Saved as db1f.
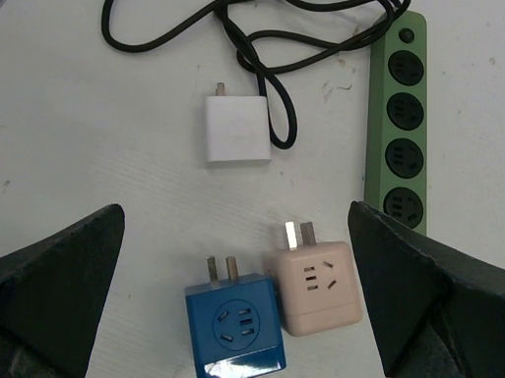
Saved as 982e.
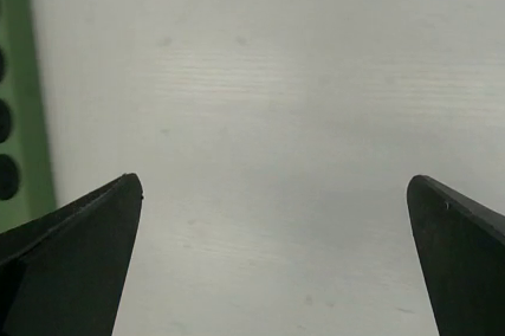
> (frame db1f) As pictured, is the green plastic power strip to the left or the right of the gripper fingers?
Right.
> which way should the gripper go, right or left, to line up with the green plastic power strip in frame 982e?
Left.
